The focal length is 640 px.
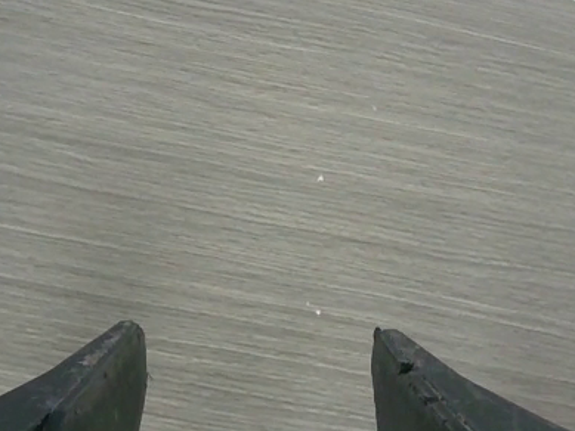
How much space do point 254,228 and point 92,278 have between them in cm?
8.4

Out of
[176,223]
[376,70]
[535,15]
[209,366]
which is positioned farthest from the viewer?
[535,15]

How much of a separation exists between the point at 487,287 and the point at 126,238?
7.31 inches

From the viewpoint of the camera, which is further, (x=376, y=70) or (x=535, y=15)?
(x=535, y=15)

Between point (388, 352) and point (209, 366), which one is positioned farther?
point (209, 366)

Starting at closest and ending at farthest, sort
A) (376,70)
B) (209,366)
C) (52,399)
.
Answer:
(52,399), (209,366), (376,70)

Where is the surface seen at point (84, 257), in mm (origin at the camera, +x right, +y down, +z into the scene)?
(-100, 21, 310)

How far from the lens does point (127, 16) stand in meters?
0.36

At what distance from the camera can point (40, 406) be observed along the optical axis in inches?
3.60

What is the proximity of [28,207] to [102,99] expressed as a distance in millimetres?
70

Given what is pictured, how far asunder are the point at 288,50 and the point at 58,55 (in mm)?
126

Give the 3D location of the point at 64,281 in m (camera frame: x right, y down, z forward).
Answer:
(-0.108, 0.032, 0.305)

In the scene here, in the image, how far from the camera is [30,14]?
1.168 feet

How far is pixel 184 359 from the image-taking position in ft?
0.98

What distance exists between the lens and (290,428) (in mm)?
293

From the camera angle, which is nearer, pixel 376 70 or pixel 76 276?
pixel 76 276

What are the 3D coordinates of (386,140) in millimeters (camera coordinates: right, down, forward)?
(54, -40, 354)

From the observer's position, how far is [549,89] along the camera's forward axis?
0.38 m

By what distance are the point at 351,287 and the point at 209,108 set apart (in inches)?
4.82

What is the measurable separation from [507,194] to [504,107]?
5.4 cm

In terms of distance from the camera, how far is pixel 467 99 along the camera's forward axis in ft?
1.22

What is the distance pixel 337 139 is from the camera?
351mm

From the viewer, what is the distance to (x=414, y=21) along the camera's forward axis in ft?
1.26
